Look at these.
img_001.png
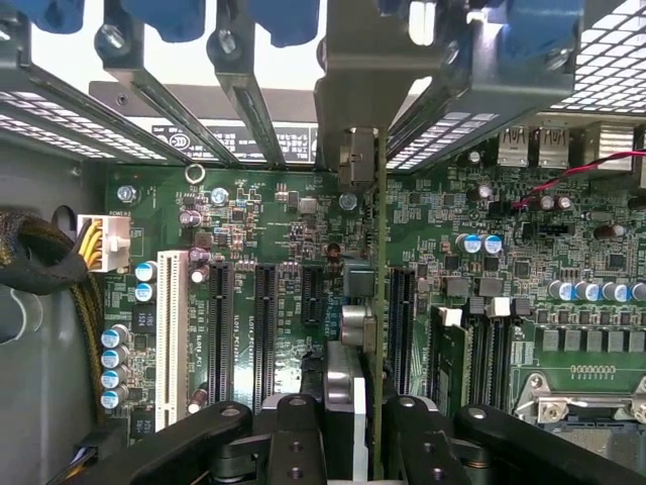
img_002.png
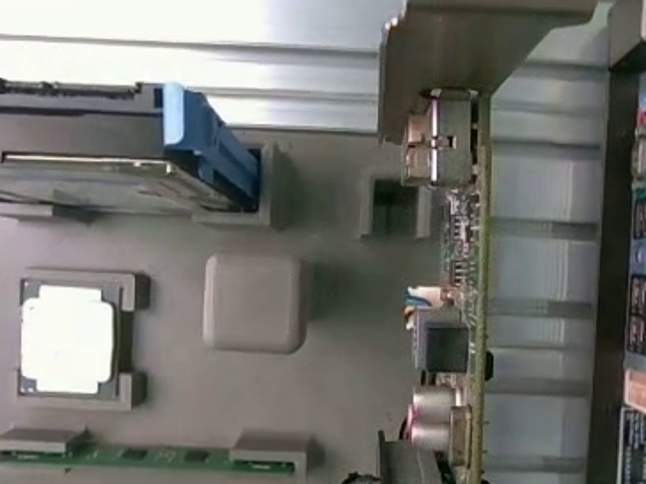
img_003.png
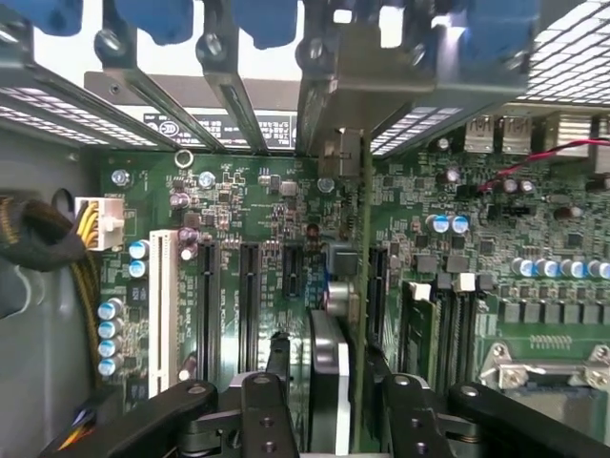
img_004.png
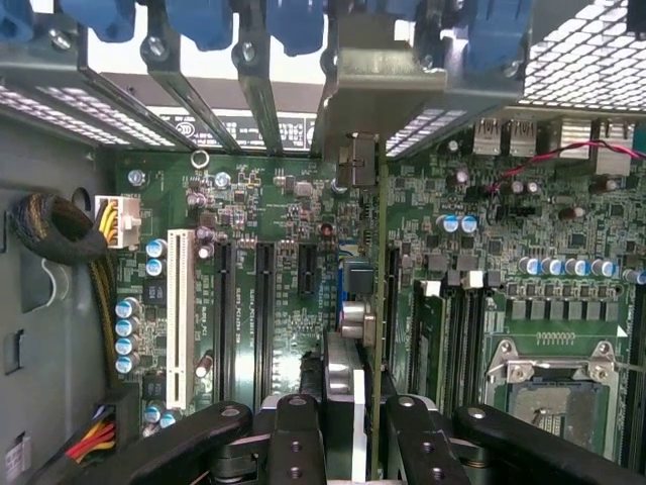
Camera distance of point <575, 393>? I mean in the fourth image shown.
Approximately 8.4 inches
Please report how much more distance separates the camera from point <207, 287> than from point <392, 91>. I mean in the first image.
Approximately 3.8 inches
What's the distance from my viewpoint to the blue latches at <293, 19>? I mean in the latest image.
Approximately 3.1 inches
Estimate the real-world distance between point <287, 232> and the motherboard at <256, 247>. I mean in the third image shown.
Approximately 0.7 inches
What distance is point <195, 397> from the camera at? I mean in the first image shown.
Approximately 7.0 inches
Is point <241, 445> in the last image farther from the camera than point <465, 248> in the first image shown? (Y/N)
N
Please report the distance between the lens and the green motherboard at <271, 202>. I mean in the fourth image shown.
Approximately 7.9 inches
